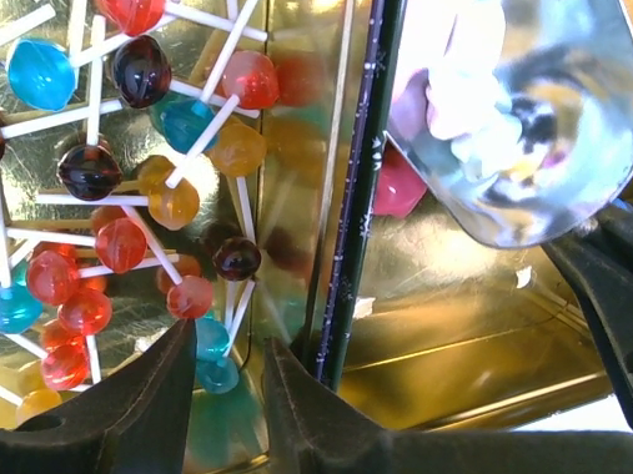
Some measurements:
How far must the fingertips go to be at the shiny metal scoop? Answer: 4.6 in away.
